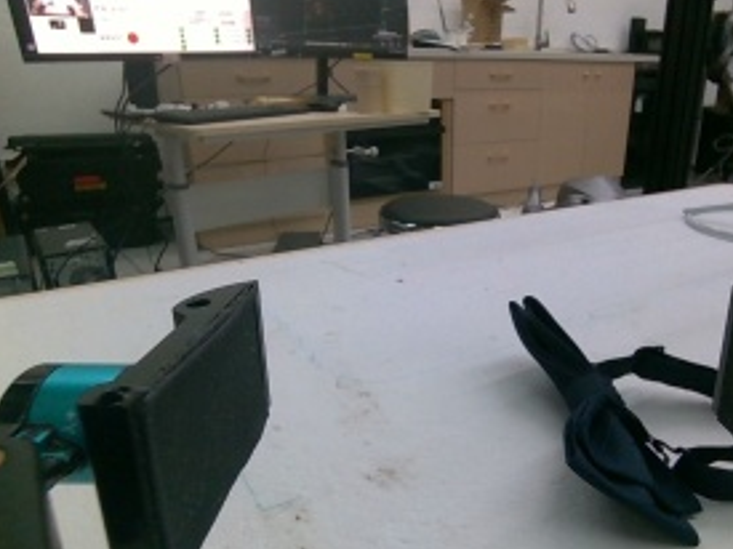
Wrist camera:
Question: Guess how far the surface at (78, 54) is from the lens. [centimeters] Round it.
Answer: About 150 centimeters.

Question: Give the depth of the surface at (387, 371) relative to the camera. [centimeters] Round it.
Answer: About 27 centimeters.

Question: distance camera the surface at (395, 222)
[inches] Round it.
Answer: About 57 inches.

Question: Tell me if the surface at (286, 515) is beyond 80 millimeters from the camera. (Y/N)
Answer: Y.

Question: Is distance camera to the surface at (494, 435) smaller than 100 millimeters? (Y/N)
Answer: N.

